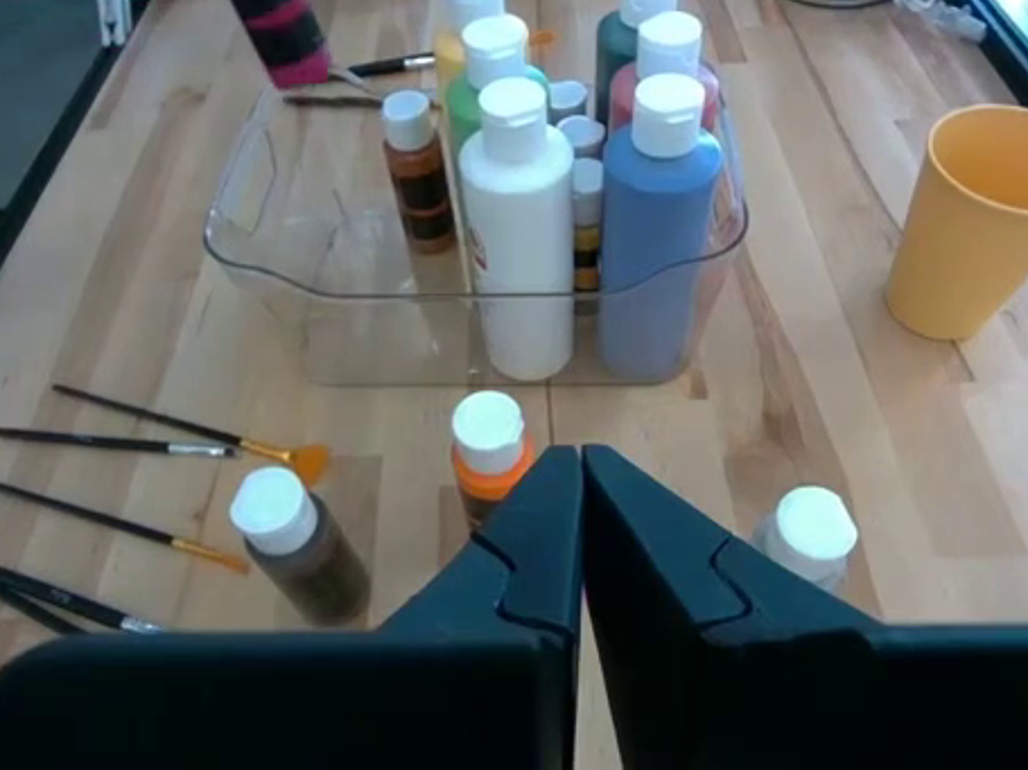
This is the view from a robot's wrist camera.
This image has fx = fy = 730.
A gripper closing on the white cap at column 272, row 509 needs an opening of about 0.032 metres.
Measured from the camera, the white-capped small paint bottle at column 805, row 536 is 0.243 metres away.
